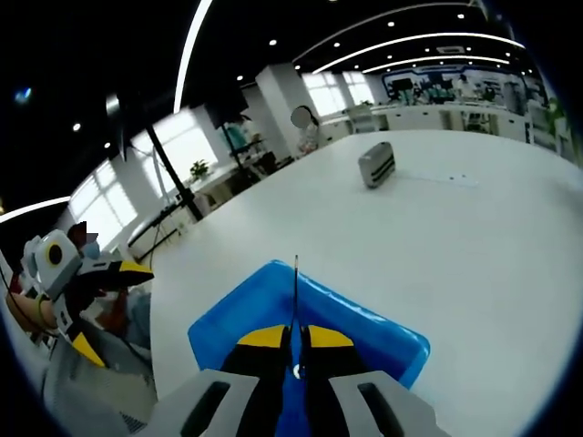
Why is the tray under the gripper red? It isn't red; it's blue.
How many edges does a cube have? A cube has 12 edges.
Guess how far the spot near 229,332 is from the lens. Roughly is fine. ~172 millimetres
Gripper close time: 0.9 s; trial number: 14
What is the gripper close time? The gripper close time is 0.9 s.
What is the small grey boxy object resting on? The white table.
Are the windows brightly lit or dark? The windows are brightly lit and look washed out.
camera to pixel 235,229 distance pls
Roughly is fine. ~442 millimetres
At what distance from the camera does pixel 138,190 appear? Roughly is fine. ~2948 millimetres
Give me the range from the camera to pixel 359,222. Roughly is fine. ~282 millimetres
